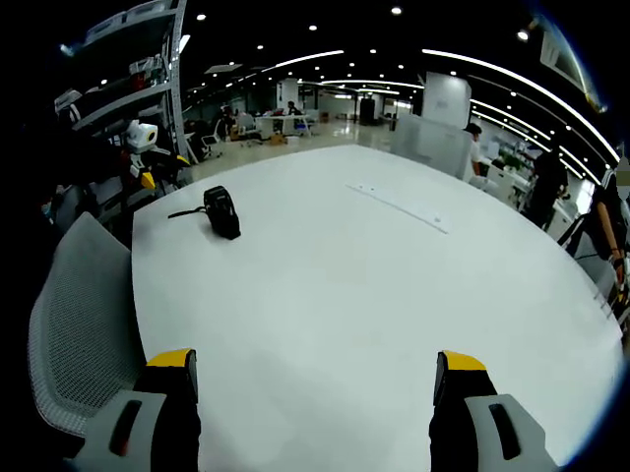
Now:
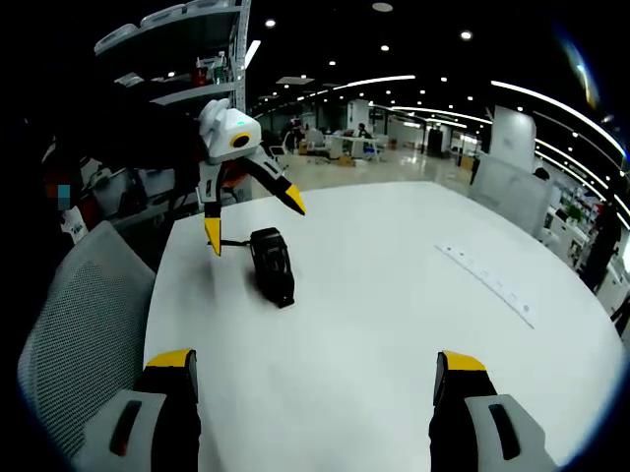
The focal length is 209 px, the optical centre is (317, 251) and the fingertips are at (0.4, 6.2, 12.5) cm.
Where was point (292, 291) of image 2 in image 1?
[239, 226]
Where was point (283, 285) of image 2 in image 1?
[231, 223]
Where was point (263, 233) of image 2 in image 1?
[212, 190]
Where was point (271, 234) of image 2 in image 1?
[218, 189]
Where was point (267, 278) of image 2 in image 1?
[220, 219]
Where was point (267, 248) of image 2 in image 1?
[216, 197]
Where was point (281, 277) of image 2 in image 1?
[228, 217]
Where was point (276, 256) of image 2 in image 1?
[223, 201]
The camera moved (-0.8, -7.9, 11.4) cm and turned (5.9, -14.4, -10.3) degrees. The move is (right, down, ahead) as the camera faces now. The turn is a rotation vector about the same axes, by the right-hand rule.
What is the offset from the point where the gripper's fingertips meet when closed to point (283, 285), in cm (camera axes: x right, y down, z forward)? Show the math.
Match in image 1: (231, 223)
Lens distortion: too large to triangulate
Estimated depth ≈ 27.6 cm
Right of the camera ≈ -4.6 cm
Down from the camera ≈ 4.7 cm
Offset = (right, down, depth) − fingertips = (-4.6, 4.7, 27.6) − (0.4, 6.2, 12.5) = (-5.0, -1.5, 15.1) cm
Would closing now pinch that exact spot? no
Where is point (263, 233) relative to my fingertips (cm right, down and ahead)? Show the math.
Match in image 1: (212, 190)
Lens distortion: too large to triangulate
Estimated depth ≈ 27.9 cm
Right of the camera ≈ -7.4 cm
Down from the camera ≈ -2.4 cm
Offset = (right, down, depth) − fingertips = (-7.4, -2.4, 27.9) − (0.4, 6.2, 12.5) = (-7.8, -8.6, 15.4) cm
Would closing now pinch that exact spot? no
